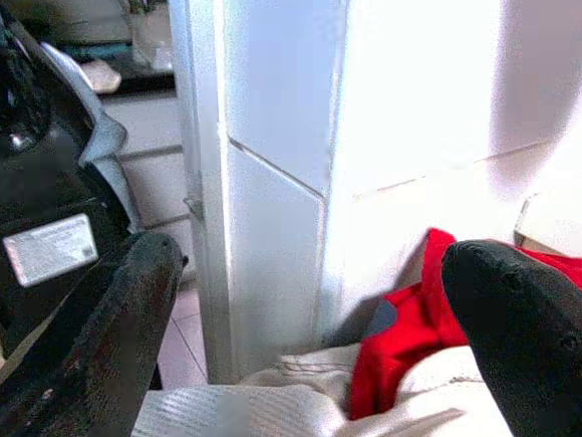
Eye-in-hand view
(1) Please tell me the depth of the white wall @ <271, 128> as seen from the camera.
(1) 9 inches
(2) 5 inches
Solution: 1
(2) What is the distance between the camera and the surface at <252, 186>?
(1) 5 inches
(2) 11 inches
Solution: 2
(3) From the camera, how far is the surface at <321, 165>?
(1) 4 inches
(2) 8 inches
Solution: 2
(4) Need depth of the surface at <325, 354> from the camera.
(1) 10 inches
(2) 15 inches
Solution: 1
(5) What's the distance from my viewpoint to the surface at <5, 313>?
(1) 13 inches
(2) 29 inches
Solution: 1
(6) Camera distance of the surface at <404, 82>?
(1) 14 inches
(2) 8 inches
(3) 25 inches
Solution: 2
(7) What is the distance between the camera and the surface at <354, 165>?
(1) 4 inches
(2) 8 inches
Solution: 2
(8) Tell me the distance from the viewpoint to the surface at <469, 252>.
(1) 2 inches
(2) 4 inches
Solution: 2
